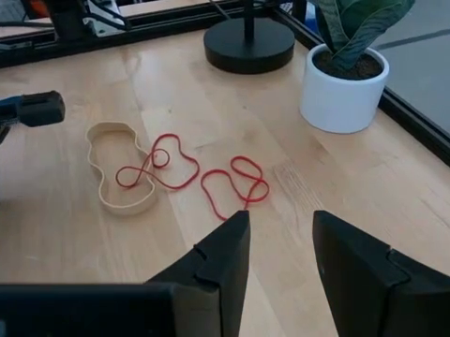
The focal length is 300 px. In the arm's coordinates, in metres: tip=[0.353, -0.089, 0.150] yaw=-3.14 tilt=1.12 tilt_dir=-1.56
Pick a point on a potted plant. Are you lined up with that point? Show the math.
Potted plant: pixel (346, 74)
Spot straight below the gripper: below the image
Gap right in the image ~ 0.099 m
Gap up in the image ~ 0.264 m
Image right, in the arm's axes = (cos(yaw), sin(yaw)) = (cos(-3.14), sin(-3.14)) = (-1.000, -0.002)
Image up, in the arm's axes = (-sin(yaw), cos(yaw)) = (0.002, -1.000)
Move = gap right * image right + gap up * image up = 0.099 * (-1.000, -0.002) + 0.264 * (0.002, -1.000) = (-0.098, -0.264) m
Goal = tip + move = (0.353, -0.089) + (-0.098, -0.264) = (0.255, -0.353) m
Length of the move = sqrt((-0.098)**2 + (-0.264)**2) = 0.282 m
Lined up (within 0.02 m)? 0.282 >= 0.02, so no
